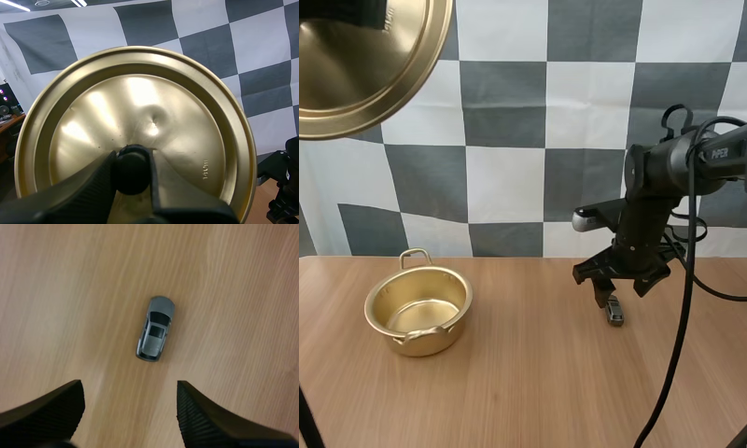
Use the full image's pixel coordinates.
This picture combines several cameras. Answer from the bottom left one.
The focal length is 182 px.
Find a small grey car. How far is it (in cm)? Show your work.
Pixel: (155, 329)
Edge pixels: (145, 360), (165, 297)
Span in the image = sqrt((165 - 145)^2 + (360 - 297)^2) = 66 px
True span: about 6.8 cm
Depth = focal length * true span / span in the image = 182 * 6.8 / 66 = 18.8 cm
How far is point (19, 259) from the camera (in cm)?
18.4
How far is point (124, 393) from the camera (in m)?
0.201
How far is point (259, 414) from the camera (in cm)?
21.5
